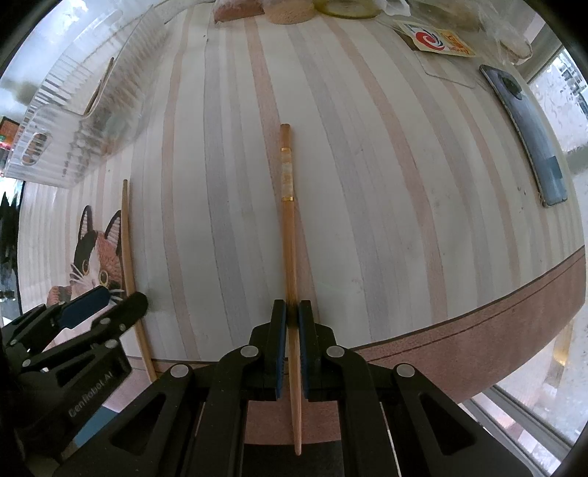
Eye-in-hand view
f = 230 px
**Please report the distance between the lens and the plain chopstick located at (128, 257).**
14.9 centimeters.

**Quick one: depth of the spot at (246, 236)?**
13.6 centimeters.

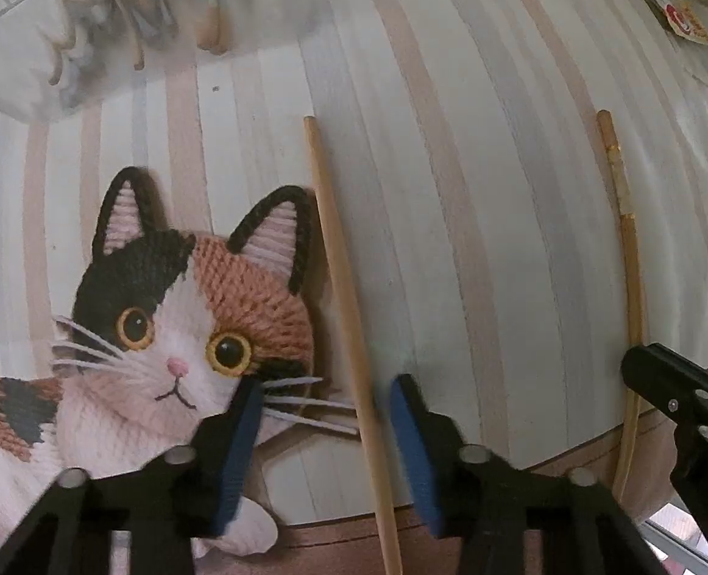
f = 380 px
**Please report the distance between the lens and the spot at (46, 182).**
12.0 centimeters.

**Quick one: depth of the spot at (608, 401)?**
13.3 centimeters.

